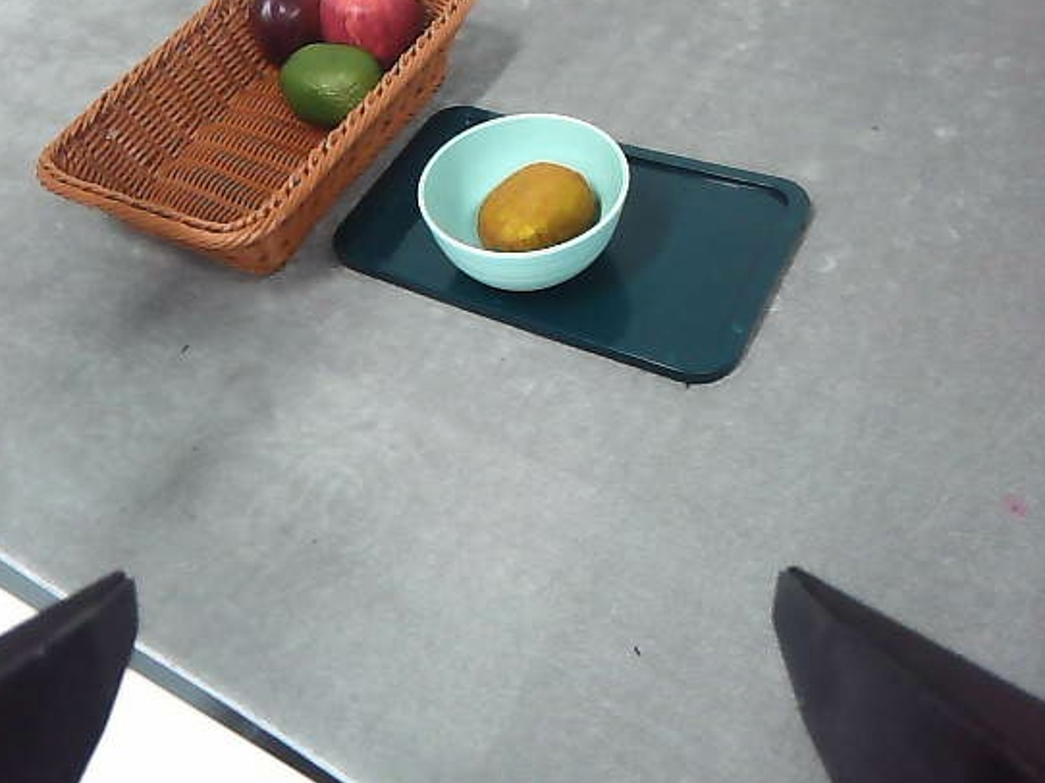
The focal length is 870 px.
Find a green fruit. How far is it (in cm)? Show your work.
Pixel: (328, 81)
Edges: (293, 112), (357, 48)
Apparent size = sqrt((357 - 293)^2 + (112 - 48)^2) = 91 px
Physical size: about 6.2 cm
Distance from the camera = focal length * physical size / apparent size = 870 * 6.2 / 91 = 59.3 cm
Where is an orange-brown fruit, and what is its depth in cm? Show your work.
Pixel: (536, 209)
Edges: (478, 237), (587, 183)
Apparent size = sqrt((587 - 478)^2 + (237 - 183)^2) = 122 px
Physical size: about 7.0 cm
Distance from the camera = focal length * physical size / apparent size = 870 * 7.0 / 122 = 49.9 cm
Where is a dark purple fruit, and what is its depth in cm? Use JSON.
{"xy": [288, 10], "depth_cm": 62.3}
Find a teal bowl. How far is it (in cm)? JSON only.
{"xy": [517, 270], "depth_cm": 48.0}
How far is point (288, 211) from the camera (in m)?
0.515
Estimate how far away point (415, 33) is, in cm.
61.8
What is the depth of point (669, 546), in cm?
41.5
